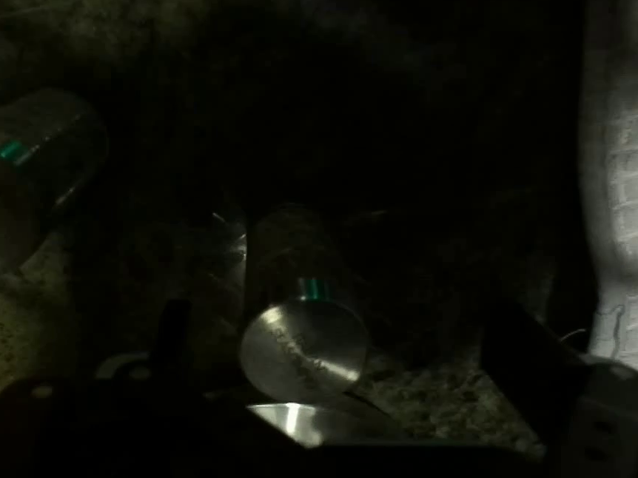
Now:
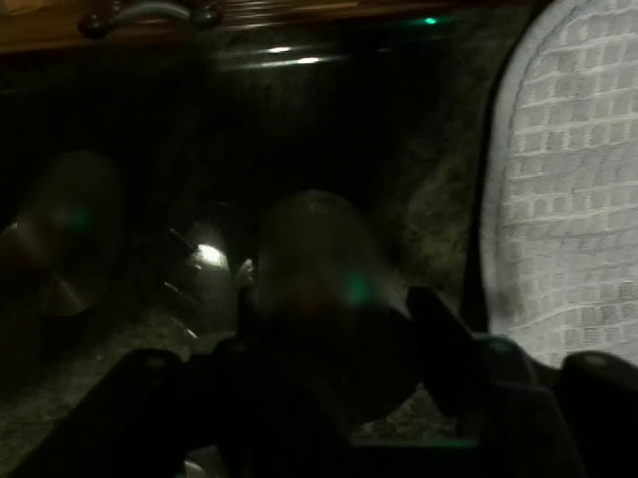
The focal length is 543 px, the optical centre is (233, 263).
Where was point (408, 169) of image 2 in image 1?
[469, 86]
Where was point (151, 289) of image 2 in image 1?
[152, 261]
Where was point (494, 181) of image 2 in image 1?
[595, 92]
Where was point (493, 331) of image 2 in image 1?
[604, 302]
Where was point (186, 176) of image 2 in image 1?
[178, 115]
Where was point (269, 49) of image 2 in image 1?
out of view
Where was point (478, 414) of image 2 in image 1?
on the gripper
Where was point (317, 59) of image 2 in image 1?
out of view
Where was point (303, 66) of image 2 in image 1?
out of view
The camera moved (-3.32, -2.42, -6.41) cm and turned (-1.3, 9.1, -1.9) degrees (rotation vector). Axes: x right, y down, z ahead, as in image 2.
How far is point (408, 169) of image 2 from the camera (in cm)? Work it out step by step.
Match in image 1: (469, 86)
Lens distortion: small
With the camera's turn undone = (469, 86) rotated by (1.3, -9.1, 1.9) degrees = (379, 88)
Shift in y = 88 - 169 = -81 px
Pixels from centre = 88 - 263 = -175 px
Depth = (focal length * move down - pixels from centre * move ahead) / shift = (543 * (-2.42) - (-175) * (-6.41)) / (-81) = (-1314.06 - 1121.75) / (-81) = -2435.81 / (-81) = 30.1 cm
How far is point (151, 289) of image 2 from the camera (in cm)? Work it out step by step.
Match in image 1: (152, 261)
Lens distortion: small
With the camera's turn undone = (152, 261) rotated by (1.3, -9.1, 1.9) degrees = (61, 244)
Shift in x = 61 - 151 = -90 px
Pixels from centre = 61 - 233 = -172 px
Depth = (focal length * move right - pixels from centre * move ahead) / shift = (543 * (-3.32) - (-172) * (-6.41)) / (-90) = (-1802.76 - 1102.52) / (-90) = -2905.28 / (-90) = 32.3 cm
